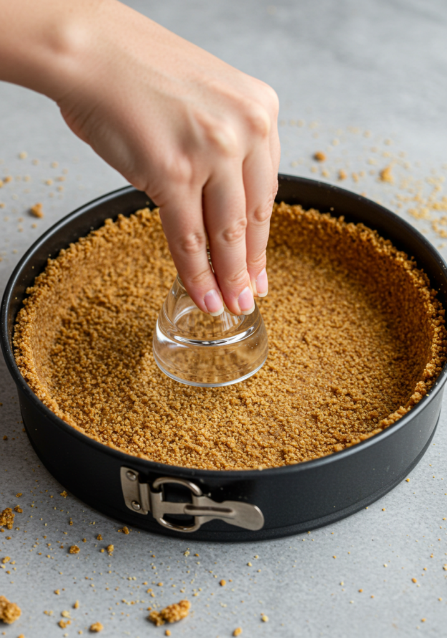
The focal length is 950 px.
How wide is the pan latch at (193, 508), for grasping purposes?
Answer:
0.025m.
How long is the graham cracker crumb at (170, 613) physically?
Answer:
0.021m.
How long does the pan latch at (193, 508) measure from end to end?
Answer:
0.070m.
Find the distance between the graham cracker crumb at (170, 613) and the camera.
Answer:
0.464m.
How far does the clear glass at (207, 342) lie from the point of view of this shot?
Answer:
0.549m.
What is the Euclidean distance between the graham cracker crumb at (170, 613) and the pan latch at (193, 508)?
Answer:
0.052m.
